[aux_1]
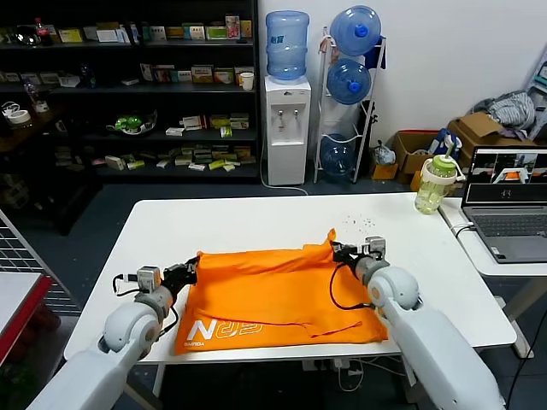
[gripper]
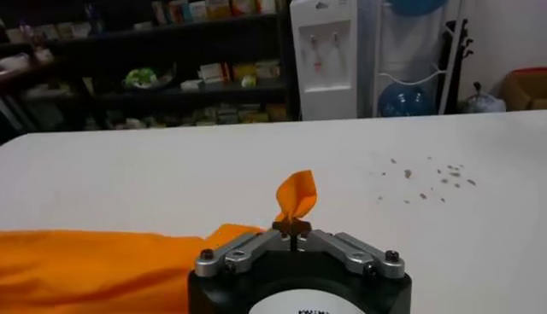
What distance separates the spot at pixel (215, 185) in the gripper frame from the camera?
0.41 metres
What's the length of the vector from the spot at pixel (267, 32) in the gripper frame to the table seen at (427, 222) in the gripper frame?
1.64 metres
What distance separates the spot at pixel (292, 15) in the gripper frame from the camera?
1.27 metres
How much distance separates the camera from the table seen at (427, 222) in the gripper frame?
0.30 metres
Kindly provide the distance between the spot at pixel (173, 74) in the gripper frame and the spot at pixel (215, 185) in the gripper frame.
1.71 metres
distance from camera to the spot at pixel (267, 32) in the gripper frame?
1.70 metres
